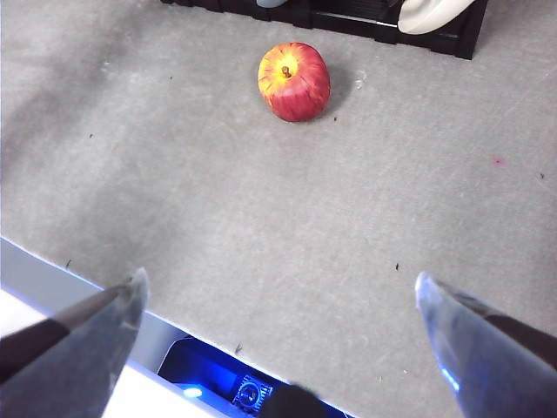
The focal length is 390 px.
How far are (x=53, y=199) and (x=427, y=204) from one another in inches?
16.40

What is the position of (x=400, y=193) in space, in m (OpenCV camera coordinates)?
(0.109, -0.013, 0.373)

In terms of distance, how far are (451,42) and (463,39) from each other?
0.038ft

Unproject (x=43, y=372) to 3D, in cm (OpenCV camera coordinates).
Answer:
(-4.9, 3.3, 7.9)

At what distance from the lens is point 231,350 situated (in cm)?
36.3

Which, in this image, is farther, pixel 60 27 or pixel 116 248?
pixel 60 27

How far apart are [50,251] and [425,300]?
0.44 metres

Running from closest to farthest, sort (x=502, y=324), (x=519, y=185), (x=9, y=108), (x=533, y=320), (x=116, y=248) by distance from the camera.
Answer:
1. (x=502, y=324)
2. (x=533, y=320)
3. (x=519, y=185)
4. (x=116, y=248)
5. (x=9, y=108)

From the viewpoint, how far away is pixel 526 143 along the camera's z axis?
360mm

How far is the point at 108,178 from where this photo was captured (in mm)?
455

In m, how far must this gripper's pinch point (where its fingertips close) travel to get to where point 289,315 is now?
0.24

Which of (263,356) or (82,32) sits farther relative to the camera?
(82,32)

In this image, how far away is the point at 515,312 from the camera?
32.0cm

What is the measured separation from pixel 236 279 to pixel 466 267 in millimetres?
209

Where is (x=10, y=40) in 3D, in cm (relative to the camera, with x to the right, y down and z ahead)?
(-40.9, -24.9, 58.1)

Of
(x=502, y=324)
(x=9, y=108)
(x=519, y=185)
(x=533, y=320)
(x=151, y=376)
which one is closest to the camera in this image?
(x=502, y=324)

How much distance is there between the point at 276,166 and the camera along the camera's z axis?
411mm

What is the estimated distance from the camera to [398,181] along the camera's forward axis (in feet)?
1.24

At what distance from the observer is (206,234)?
0.41 m

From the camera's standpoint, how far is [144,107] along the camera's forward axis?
1.567 ft

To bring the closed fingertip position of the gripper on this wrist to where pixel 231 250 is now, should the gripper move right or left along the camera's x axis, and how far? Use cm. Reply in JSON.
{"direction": "left", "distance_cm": 5.4}

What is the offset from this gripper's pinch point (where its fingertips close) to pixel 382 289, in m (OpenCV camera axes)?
(0.086, 0.047, 0.216)

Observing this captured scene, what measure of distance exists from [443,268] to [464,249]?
0.082 feet

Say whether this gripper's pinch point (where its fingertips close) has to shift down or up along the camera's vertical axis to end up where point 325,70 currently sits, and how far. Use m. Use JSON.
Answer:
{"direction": "up", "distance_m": 0.158}

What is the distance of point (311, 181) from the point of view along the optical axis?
39.7 cm

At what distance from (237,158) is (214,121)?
57 mm

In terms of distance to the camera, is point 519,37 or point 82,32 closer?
point 519,37
